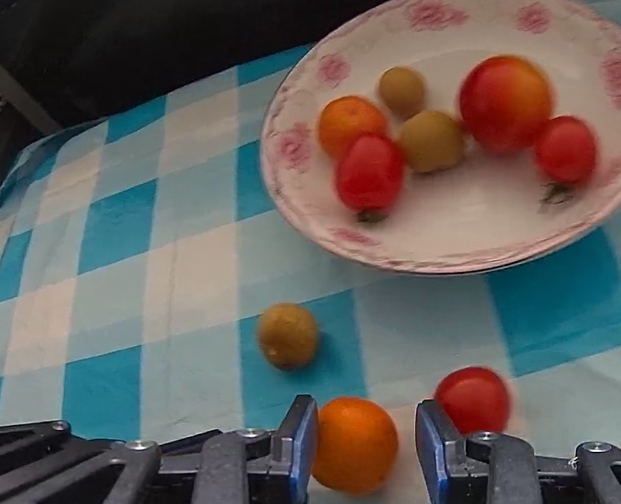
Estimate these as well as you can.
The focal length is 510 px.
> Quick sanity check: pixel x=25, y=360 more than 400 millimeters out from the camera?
no
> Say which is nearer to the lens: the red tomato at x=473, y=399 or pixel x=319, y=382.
the red tomato at x=473, y=399
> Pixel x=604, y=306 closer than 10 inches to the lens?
yes
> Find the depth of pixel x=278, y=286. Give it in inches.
about 9.3 inches
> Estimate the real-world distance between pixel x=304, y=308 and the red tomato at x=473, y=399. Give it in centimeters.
about 8.0 centimeters
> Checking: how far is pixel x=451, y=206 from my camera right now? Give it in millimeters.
about 213 millimeters
